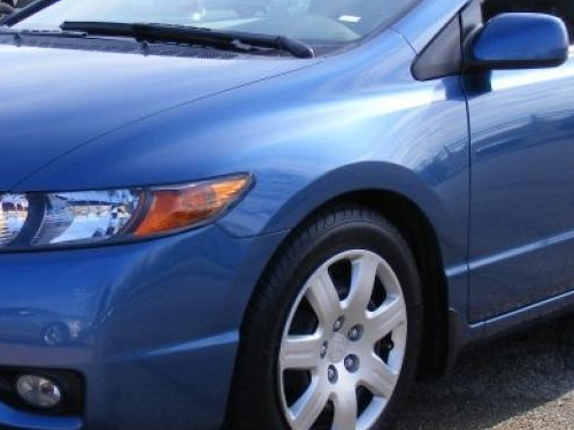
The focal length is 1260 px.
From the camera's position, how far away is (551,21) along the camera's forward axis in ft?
12.1

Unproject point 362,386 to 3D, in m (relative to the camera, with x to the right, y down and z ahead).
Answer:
(0.20, 0.46, 3.42)

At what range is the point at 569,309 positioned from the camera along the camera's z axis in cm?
421

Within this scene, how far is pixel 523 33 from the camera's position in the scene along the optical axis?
364cm

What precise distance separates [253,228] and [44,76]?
2.90 feet

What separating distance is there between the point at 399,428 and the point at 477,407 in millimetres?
336

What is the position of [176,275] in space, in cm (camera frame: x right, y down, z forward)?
(-25, 14, 288)

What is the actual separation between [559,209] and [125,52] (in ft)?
4.69

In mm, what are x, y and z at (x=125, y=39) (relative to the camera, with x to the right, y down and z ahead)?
(-495, -539, 3873)

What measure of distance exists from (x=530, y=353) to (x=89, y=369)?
2.21 metres

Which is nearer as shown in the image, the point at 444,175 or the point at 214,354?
the point at 214,354

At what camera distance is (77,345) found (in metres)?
2.80

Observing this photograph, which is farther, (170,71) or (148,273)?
(170,71)

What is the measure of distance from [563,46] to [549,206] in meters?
0.53

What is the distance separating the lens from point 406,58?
11.7 ft

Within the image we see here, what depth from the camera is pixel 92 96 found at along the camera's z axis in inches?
128

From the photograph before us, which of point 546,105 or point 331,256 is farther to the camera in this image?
point 546,105

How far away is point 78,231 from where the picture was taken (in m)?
2.87

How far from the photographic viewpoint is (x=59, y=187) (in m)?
2.88

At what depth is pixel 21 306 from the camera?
280 centimetres

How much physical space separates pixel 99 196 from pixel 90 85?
55 centimetres
